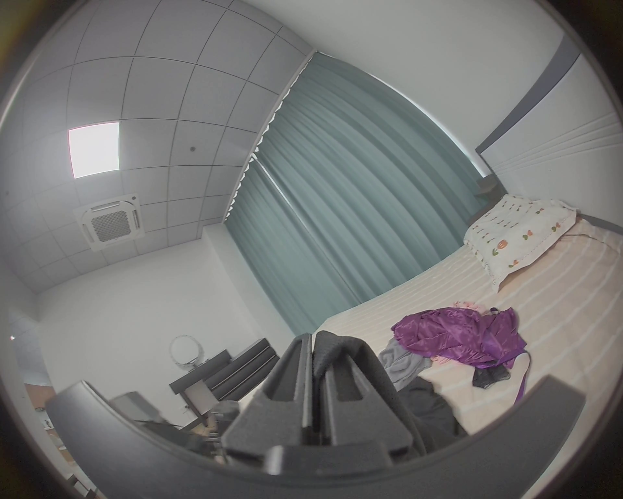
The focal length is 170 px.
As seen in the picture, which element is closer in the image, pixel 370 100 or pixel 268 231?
pixel 370 100

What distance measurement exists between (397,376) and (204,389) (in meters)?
2.82

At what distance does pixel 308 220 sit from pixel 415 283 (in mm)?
1356

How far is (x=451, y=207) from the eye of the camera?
44.72 inches

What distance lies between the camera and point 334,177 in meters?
1.67

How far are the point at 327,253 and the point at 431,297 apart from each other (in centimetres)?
133.4

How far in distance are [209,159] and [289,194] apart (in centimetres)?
122.4

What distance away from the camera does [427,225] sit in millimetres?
1293

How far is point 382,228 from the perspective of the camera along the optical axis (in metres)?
1.53

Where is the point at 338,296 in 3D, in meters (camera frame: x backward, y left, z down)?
(-2.062, -0.340, 0.582)

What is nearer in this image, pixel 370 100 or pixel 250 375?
pixel 370 100

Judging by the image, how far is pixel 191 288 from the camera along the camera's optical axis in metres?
2.55

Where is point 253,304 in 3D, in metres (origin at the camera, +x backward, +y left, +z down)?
(-2.784, 1.005, 0.959)

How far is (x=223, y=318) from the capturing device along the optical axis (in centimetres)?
260.2

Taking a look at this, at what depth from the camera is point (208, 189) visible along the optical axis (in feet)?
7.58

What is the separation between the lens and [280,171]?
6.773 feet

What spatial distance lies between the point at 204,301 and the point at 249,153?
101.14 inches

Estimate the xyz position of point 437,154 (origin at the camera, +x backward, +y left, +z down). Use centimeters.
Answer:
(-108.2, -106.0, -79.3)

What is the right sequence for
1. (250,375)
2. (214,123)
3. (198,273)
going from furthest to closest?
(198,273)
(250,375)
(214,123)

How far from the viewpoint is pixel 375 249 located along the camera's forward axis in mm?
1630

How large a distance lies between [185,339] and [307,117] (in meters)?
3.53

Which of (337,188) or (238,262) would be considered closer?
(337,188)

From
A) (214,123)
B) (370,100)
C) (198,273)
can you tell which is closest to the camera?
(370,100)
